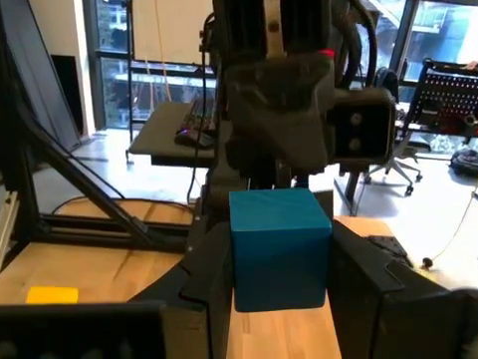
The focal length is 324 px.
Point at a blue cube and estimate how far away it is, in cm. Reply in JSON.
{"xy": [279, 248], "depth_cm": 9.5}
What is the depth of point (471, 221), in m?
2.76
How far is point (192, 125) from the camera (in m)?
1.05
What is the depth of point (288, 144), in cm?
17.7
